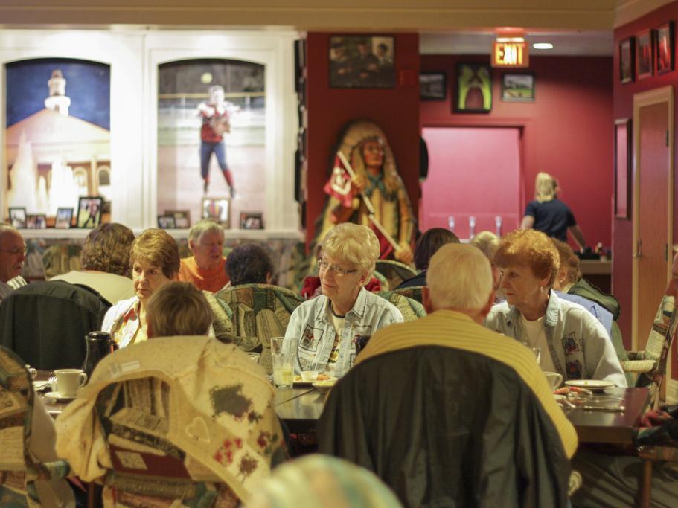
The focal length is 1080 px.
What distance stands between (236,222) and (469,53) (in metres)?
4.24

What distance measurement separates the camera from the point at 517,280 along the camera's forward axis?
3.89m

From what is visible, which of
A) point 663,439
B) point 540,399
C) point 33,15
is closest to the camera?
point 540,399

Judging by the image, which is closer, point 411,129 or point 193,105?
point 411,129

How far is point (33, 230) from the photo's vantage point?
1116 cm

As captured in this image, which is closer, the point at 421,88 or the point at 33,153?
the point at 33,153

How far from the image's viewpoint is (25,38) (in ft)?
37.2

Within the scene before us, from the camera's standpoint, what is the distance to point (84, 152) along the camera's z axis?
11452mm

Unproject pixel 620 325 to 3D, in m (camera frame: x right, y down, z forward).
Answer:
(2.59, 0.66, 9.96)

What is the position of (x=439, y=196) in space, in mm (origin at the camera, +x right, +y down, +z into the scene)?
(1394, -795, 15024)

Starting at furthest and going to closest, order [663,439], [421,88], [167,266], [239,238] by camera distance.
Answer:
[421,88] > [239,238] > [167,266] > [663,439]

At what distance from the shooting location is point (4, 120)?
1138 centimetres

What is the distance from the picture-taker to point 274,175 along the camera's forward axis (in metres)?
11.4

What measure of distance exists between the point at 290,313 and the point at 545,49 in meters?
9.43

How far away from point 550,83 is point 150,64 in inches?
212

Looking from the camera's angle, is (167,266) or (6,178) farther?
(6,178)

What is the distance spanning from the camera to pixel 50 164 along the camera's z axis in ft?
37.8

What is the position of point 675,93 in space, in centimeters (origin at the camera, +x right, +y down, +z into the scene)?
(252, -120, 810)

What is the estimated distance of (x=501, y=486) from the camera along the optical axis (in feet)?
8.36

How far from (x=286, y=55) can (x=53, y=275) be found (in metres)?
3.59

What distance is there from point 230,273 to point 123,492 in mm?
2686

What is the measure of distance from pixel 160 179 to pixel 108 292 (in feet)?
22.2

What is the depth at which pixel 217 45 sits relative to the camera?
11366 mm
